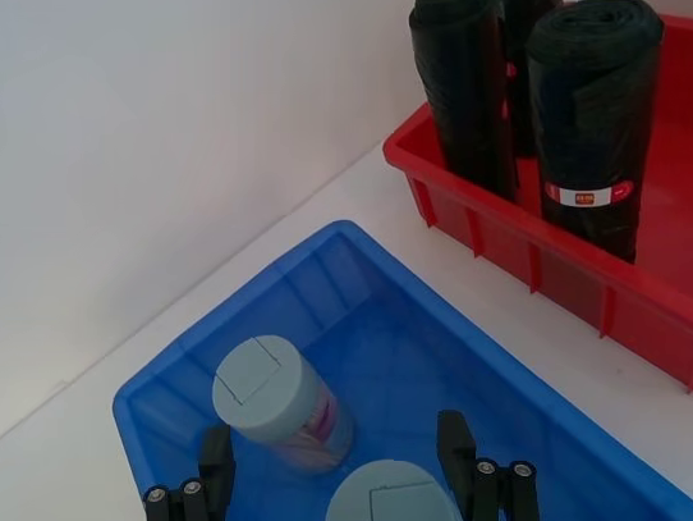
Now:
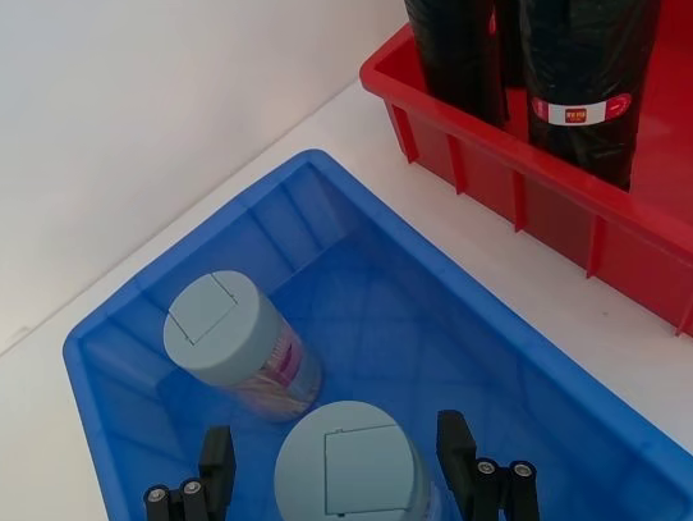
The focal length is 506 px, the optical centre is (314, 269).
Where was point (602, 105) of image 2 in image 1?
[608, 190]
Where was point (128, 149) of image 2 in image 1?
[167, 215]
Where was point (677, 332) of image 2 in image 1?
[687, 390]
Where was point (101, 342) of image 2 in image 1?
[147, 400]
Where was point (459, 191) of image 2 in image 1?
[476, 254]
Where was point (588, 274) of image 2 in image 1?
[601, 334]
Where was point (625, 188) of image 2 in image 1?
[632, 260]
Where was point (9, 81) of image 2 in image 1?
[67, 159]
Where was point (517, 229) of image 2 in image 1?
[532, 291]
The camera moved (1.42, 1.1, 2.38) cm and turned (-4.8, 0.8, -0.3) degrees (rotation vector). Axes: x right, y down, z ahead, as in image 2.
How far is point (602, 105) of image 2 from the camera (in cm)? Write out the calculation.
Same point in image 1: (608, 190)
Lens distortion: small
Corrected for the turn = (608, 190) rotated by (4.8, -0.8, 0.3) degrees = (604, 148)
Disparity in y = 148 - 105 = 43 px
Pixels from centre = 148 - 269 = -121 px
Depth = (focal length * move down - pixels from centre * move ahead) / disparity = (506 * 1.1 - (-121) * 2.38) / 43 = (556.6 - (-287.98)) / 43 = 844.58 / 43 = 19.6 cm
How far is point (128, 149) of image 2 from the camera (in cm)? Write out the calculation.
Same point in image 1: (167, 215)
Lens distortion: small
Corrected for the turn = (167, 215) rotated by (4.8, -0.8, 0.3) degrees = (158, 171)
Disparity in x = 158 - 128 = 30 px
Pixels from centre = 158 - 314 = -156 px
Depth = (focal length * move right - pixels from centre * move ahead) / disparity = (506 * 1.42 - (-156) * 2.38) / 30 = (718.52 - (-371.28)) / 30 = 1089.8 / 30 = 36.3 cm
